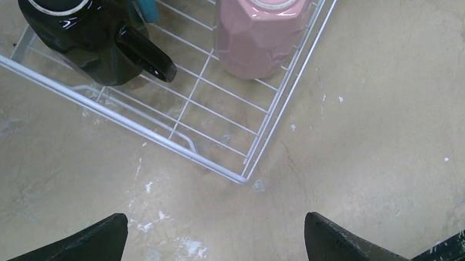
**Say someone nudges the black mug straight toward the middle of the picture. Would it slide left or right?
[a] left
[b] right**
b

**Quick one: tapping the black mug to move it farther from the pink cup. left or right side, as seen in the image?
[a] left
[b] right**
b

